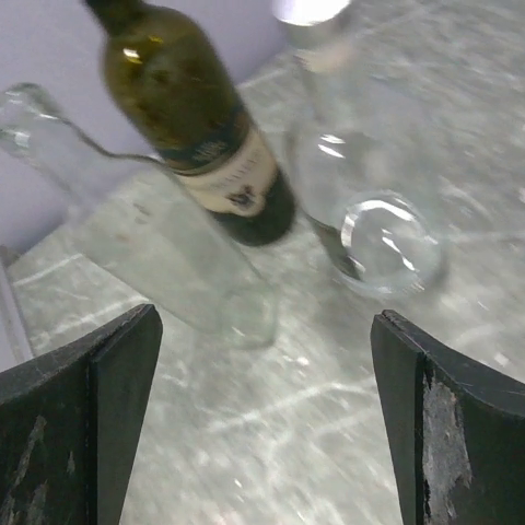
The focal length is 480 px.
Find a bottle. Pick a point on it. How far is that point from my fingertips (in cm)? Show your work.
Where the fingertips would meet: at (265, 320), depth ≈ 14.9 cm
Bottle: at (167, 81), depth ≈ 28.1 cm
Forward = object depth − fingertip depth = 28.1 − 14.9 = 13.2 cm
Right of the fingertips ≈ -6.3 cm
Down from the fingertips ≈ -12.5 cm
Distance = √(forward² + right² + down²) = √(13.2² + (-6.3)² + (-12.5)²) = 19.2 cm
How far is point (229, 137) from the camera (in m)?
0.322
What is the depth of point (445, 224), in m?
0.389
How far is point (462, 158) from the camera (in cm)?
41.3
